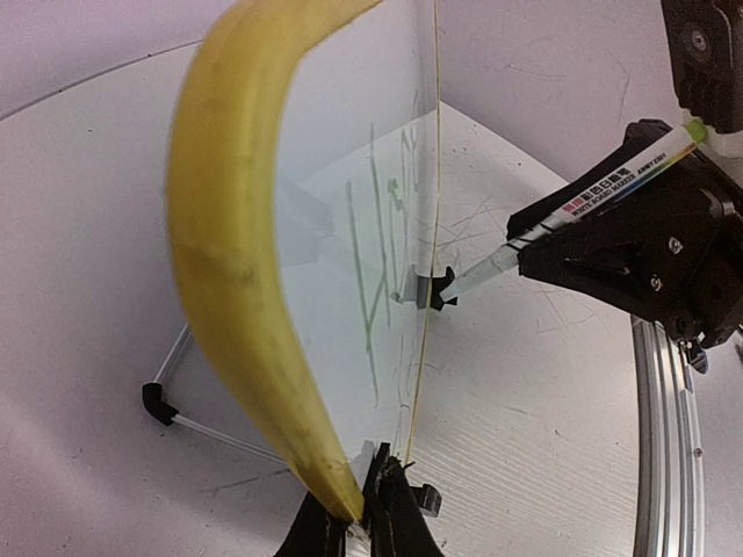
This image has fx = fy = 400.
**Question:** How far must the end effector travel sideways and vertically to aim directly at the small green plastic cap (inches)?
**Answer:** 4.9 inches right, then 3.6 inches up

